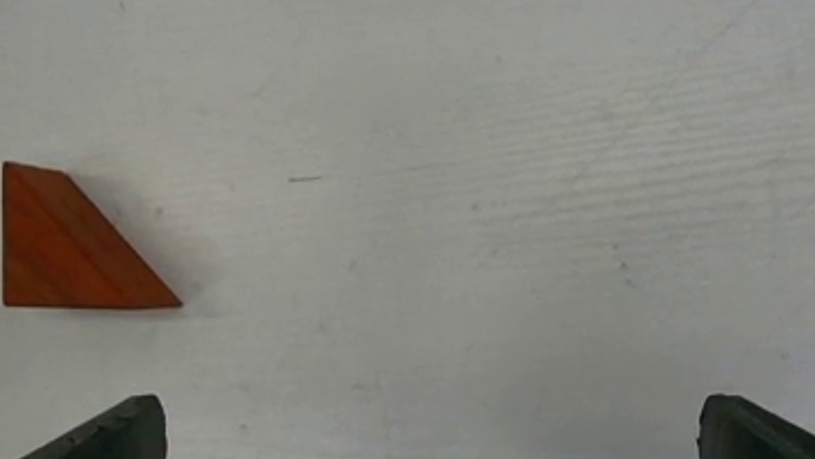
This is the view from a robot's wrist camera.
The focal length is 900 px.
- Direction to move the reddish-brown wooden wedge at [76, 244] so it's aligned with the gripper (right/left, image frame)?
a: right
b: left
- a
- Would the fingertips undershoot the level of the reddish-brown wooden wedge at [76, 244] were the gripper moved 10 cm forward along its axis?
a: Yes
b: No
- b
